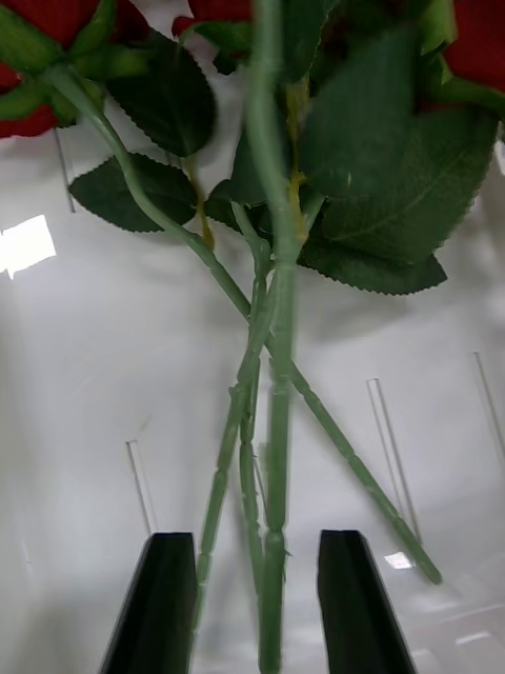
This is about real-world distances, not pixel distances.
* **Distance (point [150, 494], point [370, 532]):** 9.8 centimeters
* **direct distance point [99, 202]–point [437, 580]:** 21.9 centimeters
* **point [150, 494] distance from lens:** 18.4 centimeters
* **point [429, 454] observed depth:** 18.1 centimeters
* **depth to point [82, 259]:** 18.8 centimeters
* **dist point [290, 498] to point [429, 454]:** 6.4 centimeters
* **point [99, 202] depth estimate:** 17.9 centimeters
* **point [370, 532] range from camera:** 17.9 centimeters
